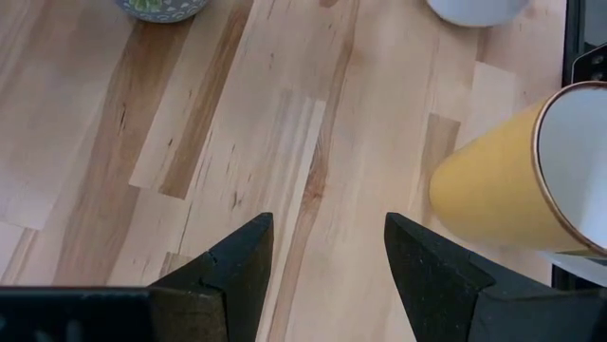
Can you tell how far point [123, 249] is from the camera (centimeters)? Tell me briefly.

In this image, the depth of point [123, 249] is roughly 22.2 centimeters.

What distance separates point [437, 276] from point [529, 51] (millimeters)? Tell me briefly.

Going straight from point [437, 276] to point [529, 51] covers 343 millimeters.

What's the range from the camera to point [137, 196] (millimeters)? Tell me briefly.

Point [137, 196] lies at roughly 231 millimeters from the camera.

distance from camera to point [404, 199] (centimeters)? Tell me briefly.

From the viewpoint of this photo, point [404, 199] is 26.0 centimeters away.

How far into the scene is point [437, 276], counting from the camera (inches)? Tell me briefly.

From the lens, point [437, 276] is about 2.9 inches away.

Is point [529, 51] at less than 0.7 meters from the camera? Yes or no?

Yes.

